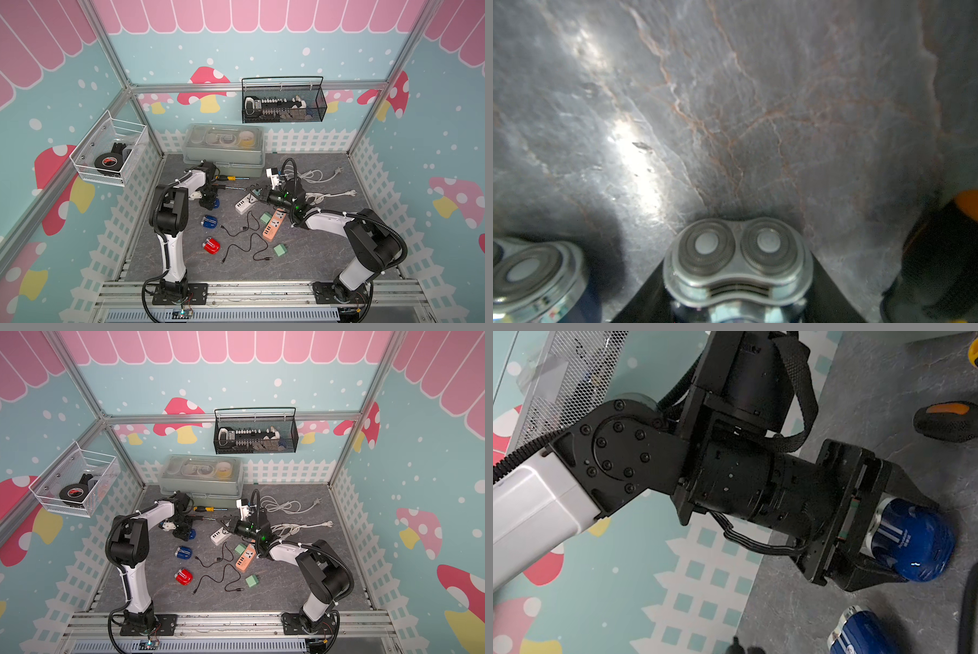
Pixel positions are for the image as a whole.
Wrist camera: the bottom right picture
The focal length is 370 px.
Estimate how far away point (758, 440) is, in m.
0.260
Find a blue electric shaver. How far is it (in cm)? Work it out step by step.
Location: (915, 539)
Endpoints: (897, 573), (923, 507)
Size in the image = √((923 − 897)² + (573 − 507)²) = 71 px
Physical size ≈ 5.3 cm
Distance from the camera = focal length × physical size ÷ size in the image = 370 × 5.3 ÷ 71 = 27.6 cm
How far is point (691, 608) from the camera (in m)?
0.694
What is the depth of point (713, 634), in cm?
70.9
